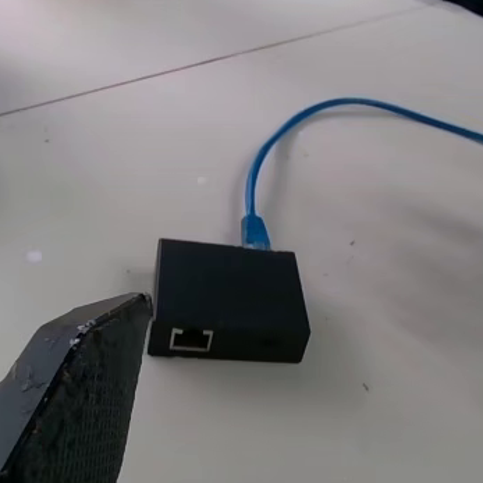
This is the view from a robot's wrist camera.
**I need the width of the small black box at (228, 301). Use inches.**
About 2.1 inches.

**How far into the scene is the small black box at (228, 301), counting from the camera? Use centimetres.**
That's 19.4 centimetres.

